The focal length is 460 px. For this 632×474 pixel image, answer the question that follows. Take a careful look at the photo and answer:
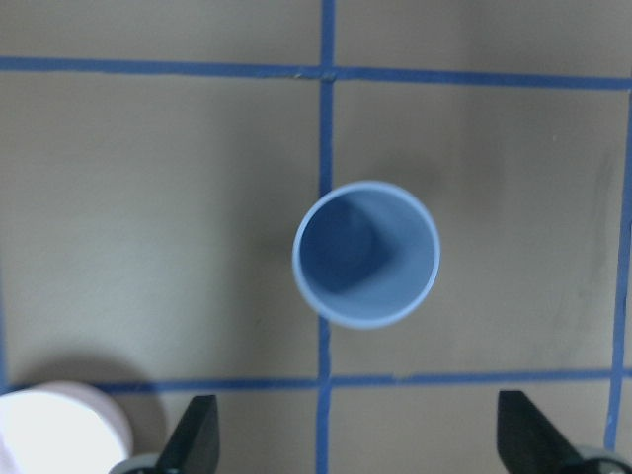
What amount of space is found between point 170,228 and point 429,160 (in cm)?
19.8

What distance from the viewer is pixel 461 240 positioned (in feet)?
1.170

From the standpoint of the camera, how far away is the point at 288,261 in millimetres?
348

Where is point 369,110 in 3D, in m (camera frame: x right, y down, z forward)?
(0.033, -0.092, 0.337)

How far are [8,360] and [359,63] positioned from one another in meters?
0.338

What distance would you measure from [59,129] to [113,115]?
0.125ft

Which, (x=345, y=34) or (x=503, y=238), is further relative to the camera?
(x=503, y=238)

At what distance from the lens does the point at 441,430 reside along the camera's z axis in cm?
37.6

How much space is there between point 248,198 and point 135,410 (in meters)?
0.184

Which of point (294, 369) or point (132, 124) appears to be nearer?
point (132, 124)

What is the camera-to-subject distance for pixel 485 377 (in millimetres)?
374

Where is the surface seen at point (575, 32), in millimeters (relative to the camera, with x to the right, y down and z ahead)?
(187, -152, 342)

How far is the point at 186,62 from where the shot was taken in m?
0.321

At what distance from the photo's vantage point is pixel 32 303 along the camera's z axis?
0.336 metres

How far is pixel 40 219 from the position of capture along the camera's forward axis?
0.329 m

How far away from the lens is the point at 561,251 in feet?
1.197

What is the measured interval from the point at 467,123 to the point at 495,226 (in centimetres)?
8.1

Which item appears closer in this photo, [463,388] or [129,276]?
[129,276]

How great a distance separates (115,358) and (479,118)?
328 mm

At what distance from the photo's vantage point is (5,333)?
33.7 centimetres

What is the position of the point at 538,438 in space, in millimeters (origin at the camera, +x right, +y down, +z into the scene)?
(52, 49, 111)
